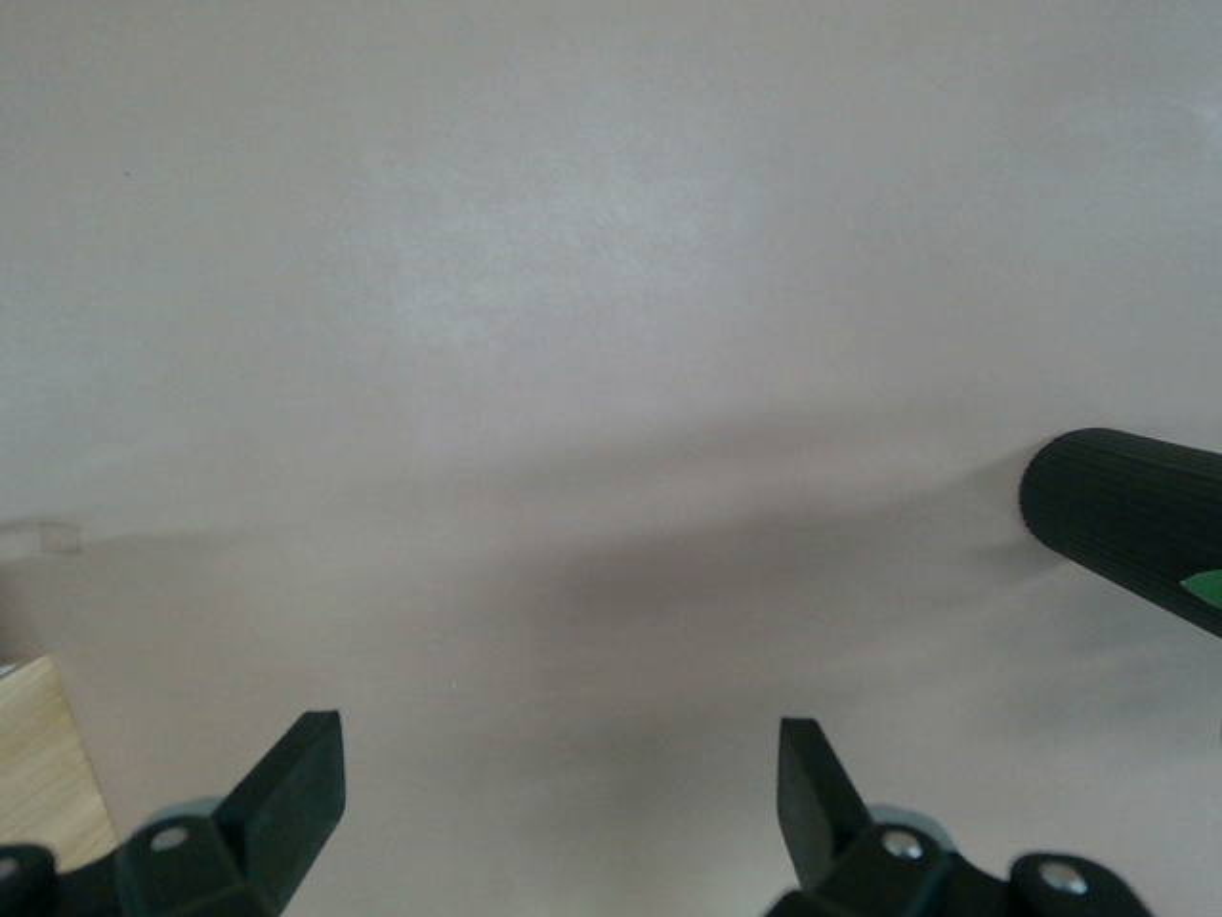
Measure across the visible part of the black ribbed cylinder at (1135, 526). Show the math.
Actual size ≈ 8.8 cm
Opposite edges: (1110, 579), (1176, 446)
Size in pixels = √((1176 - 1110)² + (579 - 446)²) = 148 px
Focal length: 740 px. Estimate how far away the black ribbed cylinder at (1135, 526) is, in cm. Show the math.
Distance = focal length × actual size / size in pixels = 740 × 8.8 / 148 = 44.0 cm
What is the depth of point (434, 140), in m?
0.477
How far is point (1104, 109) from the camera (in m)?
0.481
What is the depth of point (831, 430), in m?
0.516
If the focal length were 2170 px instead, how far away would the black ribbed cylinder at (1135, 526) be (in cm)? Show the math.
Distance = focal length × actual size / size in pixels = 2170 × 8.8 / 148 = 129.0 cm
